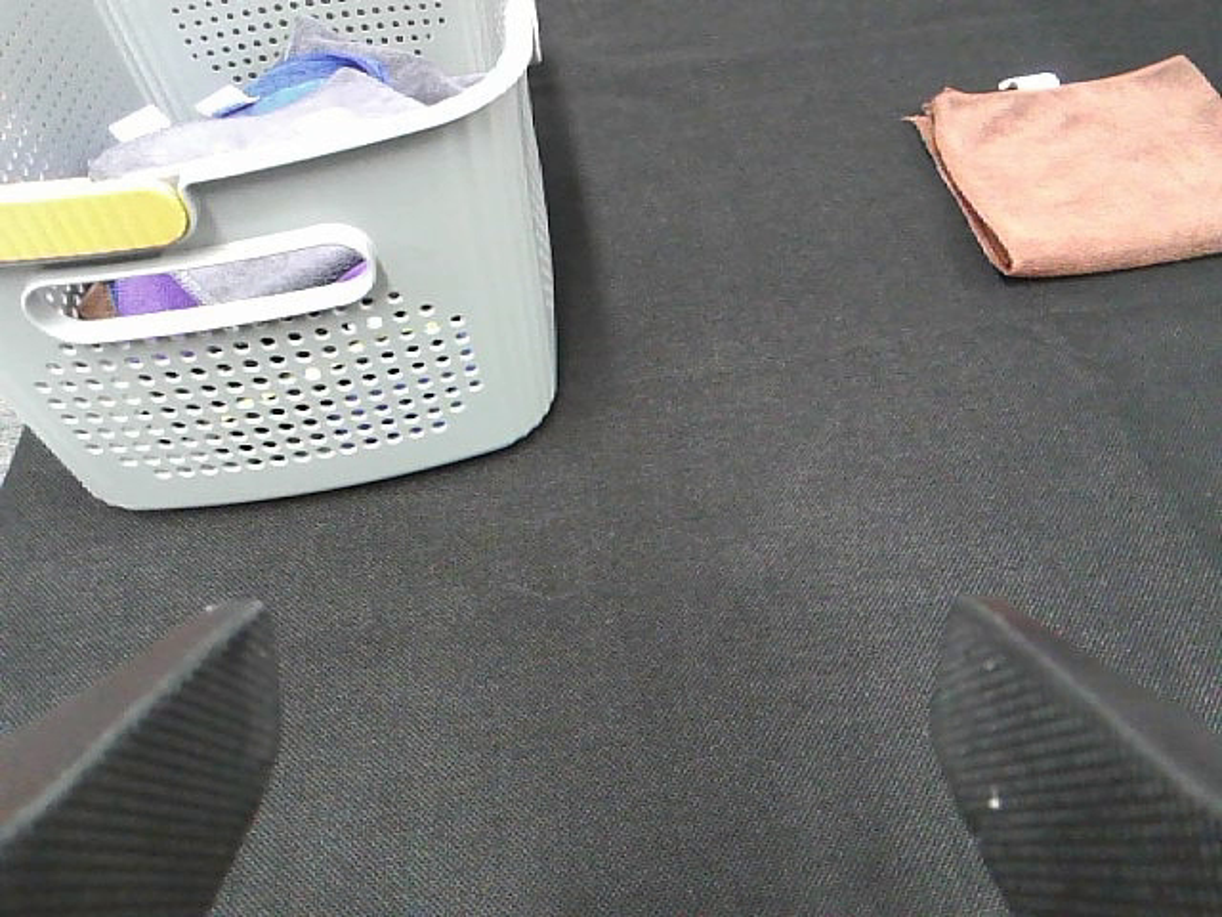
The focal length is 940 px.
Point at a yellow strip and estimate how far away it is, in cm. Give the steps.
Pixel: (86, 226)
Edges: (94, 182), (98, 255)
Size in the image = sqrt((98 - 94)**2 + (255 - 182)**2) = 73 px
True size ~ 2.2 cm
Distance = focal length * true size / size in the image = 940 * 2.2 / 73 = 28.3 cm
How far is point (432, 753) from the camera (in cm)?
35.4
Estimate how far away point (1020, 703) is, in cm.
9.7
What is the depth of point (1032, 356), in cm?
45.4
